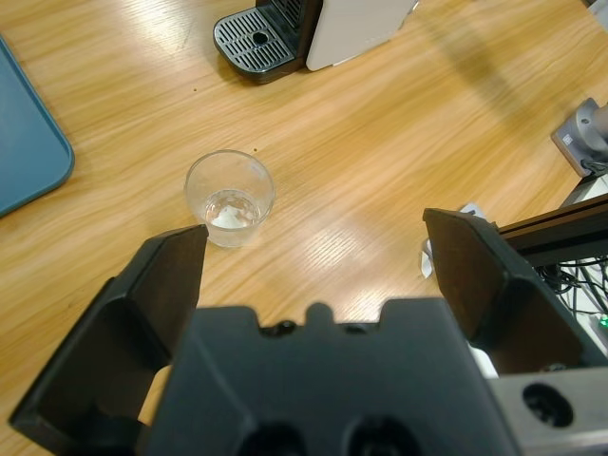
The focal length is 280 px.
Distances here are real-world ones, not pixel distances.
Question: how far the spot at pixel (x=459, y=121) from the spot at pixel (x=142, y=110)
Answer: 0.440 m

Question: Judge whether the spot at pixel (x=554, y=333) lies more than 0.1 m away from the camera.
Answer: No

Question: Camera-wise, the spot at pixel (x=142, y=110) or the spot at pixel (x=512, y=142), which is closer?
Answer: The spot at pixel (x=142, y=110)

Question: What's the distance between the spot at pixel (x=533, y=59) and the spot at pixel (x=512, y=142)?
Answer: 0.227 m

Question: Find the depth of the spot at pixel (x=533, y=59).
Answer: 0.533 m

